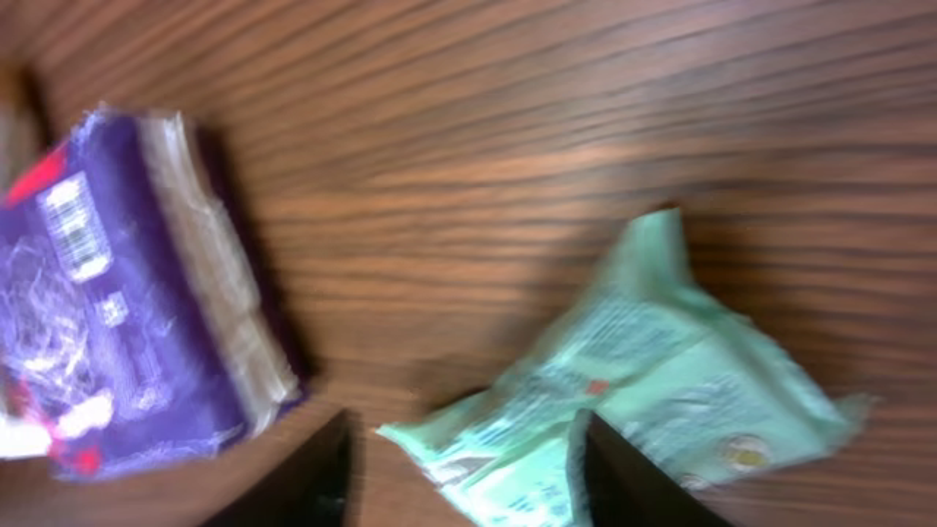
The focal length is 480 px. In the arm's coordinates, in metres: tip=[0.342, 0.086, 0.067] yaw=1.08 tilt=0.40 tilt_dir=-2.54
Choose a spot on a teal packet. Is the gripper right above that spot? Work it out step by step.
Teal packet: pixel (649, 357)
Going straight down, the gripper lands at: (543, 310)
Gap right in the image ≈ 0.035 m
Gap up in the image ≈ 0.000 m
Image right, in the arm's axes = (cos(yaw), sin(yaw)) = (cos(1.08), sin(1.08)) = (0.471, 0.882)
Image up, in the arm's axes = (-sin(yaw), cos(yaw)) = (-0.882, 0.471)
Move = gap right · image right + gap up · image up = 0.035 · (0.471, 0.882) + 0.000 · (-0.882, 0.471) = (0.016, 0.031) m
New position = tip + move = (0.342, 0.086) + (0.016, 0.031) = (0.358, 0.117) m
Distance to move = √(0.016² + 0.031²) = 0.035 m
Lined up (within 0.02 m)? 0.035 ≥ 0.02, so no
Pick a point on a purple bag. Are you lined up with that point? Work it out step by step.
Purple bag: pixel (148, 371)
Going straight down, the gripper lands at: (543, 310)
Gap right in the image ≈ -0.132 m
Gap up in the image ≈ -0.024 m
Image right, in the arm's axes = (cos(yaw), sin(yaw)) = (cos(1.08), sin(1.08)) = (0.471, 0.882)
Image up, in the arm's axes = (-sin(yaw), cos(yaw)) = (-0.882, 0.471)
Move = gap right · image right + gap up · image up = -0.132 · (0.471, 0.882) + (-0.024) · (-0.882, 0.471) = (-0.041, -0.128) m
New position = tip + move = (0.342, 0.086) + (-0.041, -0.128) = (0.301, -0.042) m
Distance to move = √((-0.041)² + (-0.128)²) = 0.134 m
Lined up (within 0.02 m)? 0.134 ≥ 0.02, so no
